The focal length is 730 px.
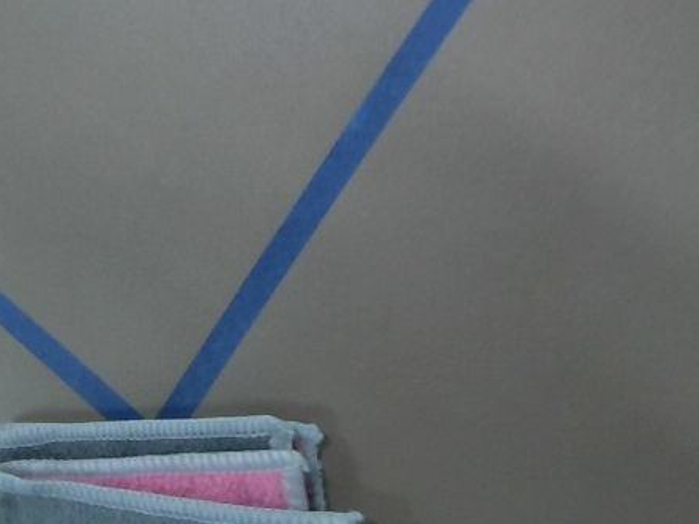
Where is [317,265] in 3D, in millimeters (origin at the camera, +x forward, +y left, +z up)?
(222, 10, -1)

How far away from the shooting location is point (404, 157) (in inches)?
8.42

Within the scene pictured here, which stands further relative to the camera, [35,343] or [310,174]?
[35,343]

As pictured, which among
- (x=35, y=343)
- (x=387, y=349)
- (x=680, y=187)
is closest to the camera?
(x=680, y=187)

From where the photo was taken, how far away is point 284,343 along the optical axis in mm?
226

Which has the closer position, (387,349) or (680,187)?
(680,187)

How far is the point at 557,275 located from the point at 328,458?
87 mm

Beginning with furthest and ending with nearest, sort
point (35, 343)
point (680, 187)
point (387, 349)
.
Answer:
point (35, 343)
point (387, 349)
point (680, 187)

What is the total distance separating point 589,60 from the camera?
200 millimetres

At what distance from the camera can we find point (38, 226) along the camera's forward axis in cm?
25.0

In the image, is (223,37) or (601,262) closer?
(601,262)

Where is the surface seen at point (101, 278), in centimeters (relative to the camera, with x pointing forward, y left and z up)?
(24.3, 8.4, -0.6)

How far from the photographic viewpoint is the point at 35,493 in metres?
0.233

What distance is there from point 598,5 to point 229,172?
116 millimetres

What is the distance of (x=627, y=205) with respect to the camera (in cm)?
19.8

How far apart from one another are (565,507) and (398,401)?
53 mm

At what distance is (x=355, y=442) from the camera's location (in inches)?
8.67

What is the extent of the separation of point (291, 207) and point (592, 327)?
93 mm

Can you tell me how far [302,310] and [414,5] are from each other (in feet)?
0.315

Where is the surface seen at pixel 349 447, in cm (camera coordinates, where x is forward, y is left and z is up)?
(22.1, 0.0, -5.6)

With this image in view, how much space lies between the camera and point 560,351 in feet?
0.668

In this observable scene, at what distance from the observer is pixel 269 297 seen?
0.743 ft

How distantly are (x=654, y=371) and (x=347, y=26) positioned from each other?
0.424 feet
